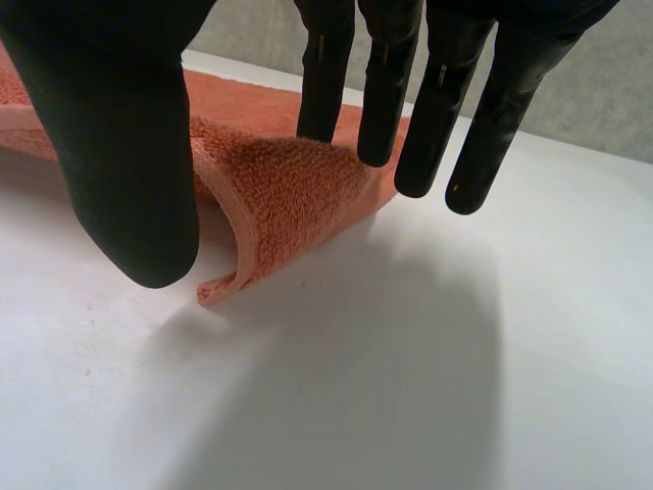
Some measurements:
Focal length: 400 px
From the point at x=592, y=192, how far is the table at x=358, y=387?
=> Approximately 37.3 cm.
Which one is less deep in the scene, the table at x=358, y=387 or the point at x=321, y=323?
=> The table at x=358, y=387.
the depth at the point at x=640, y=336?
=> Approximately 23.7 cm.
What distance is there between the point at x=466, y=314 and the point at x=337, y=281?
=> Approximately 7.7 cm.
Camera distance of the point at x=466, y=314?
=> Approximately 23.1 cm.
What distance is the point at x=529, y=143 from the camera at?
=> Approximately 54.5 cm.
